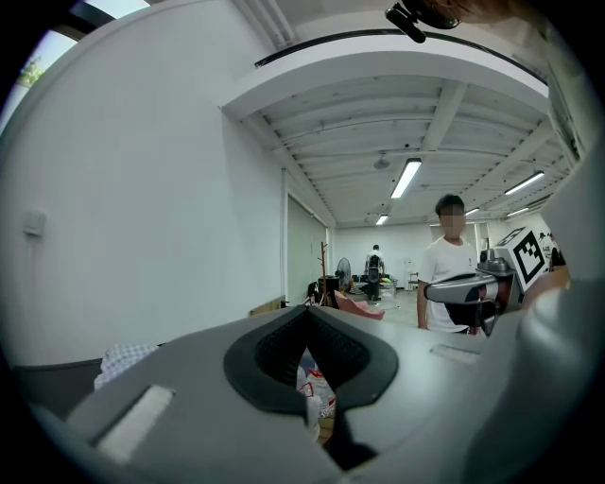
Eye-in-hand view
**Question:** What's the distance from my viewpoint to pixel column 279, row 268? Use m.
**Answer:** 1.634 metres

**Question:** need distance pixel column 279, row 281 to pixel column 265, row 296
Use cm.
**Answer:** 30.7 centimetres

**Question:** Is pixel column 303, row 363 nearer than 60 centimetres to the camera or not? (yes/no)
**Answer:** No

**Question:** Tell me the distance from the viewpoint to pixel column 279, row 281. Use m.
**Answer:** 1.618 metres

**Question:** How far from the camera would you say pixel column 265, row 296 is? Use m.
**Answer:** 1.338 metres

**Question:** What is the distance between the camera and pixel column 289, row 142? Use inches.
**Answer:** 62.1 inches

